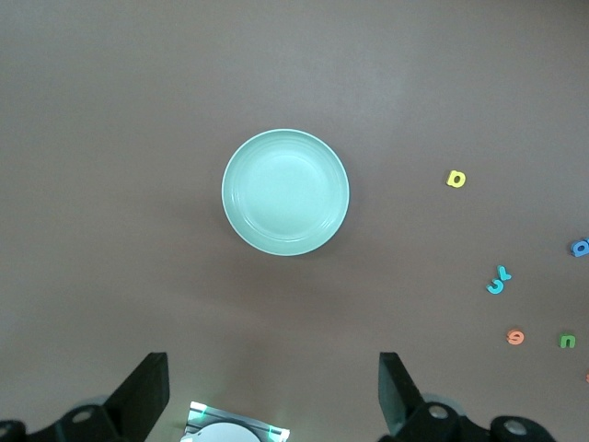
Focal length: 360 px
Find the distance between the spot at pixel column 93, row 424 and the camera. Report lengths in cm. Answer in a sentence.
From the lens, the spot at pixel column 93, row 424 is about 9.9 centimetres away.
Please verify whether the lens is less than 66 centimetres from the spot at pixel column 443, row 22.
yes
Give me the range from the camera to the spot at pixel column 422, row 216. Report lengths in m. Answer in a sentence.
Looking through the camera, the spot at pixel column 422, row 216 is about 0.575 metres away.
